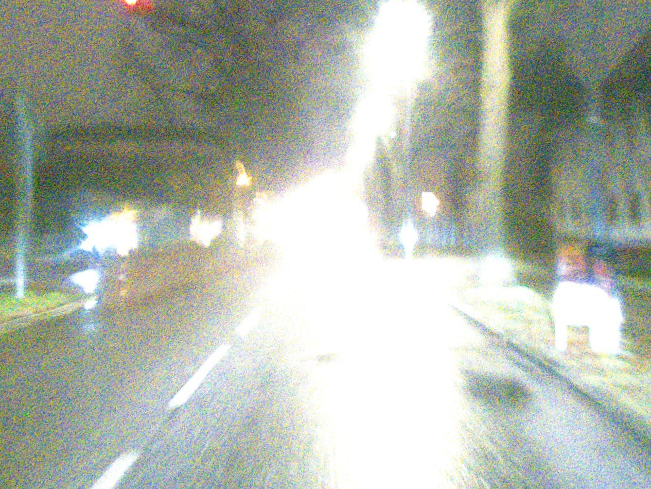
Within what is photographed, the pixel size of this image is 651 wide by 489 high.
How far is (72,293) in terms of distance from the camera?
16.2m

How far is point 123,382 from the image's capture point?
8.10m

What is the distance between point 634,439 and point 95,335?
25.4ft

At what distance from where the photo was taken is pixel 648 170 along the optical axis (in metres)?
40.2

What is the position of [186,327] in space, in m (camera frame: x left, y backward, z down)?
(2.02, -12.18, 1.14)

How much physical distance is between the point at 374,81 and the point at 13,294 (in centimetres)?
2672

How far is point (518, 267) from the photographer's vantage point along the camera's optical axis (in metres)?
15.0

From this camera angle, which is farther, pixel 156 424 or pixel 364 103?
pixel 364 103

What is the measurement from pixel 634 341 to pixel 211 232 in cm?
4810

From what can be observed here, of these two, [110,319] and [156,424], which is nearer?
[156,424]

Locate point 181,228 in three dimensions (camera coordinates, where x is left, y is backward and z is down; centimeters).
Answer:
(805, -4702, -89)

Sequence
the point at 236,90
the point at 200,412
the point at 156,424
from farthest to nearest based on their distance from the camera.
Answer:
the point at 236,90 > the point at 200,412 > the point at 156,424

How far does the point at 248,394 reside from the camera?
7471 mm

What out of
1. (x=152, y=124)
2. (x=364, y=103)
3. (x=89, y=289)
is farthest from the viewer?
(x=152, y=124)

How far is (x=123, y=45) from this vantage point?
138 ft

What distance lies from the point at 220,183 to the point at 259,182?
1259 cm

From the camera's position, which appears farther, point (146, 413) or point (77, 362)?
point (77, 362)

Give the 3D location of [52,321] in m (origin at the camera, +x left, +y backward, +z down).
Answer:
(4.40, -13.61, 1.18)

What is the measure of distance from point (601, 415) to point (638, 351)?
2.77 meters

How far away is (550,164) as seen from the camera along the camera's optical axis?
5941 centimetres

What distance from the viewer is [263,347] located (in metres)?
9.98

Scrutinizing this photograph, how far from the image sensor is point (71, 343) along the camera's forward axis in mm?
10592

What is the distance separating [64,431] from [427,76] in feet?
117
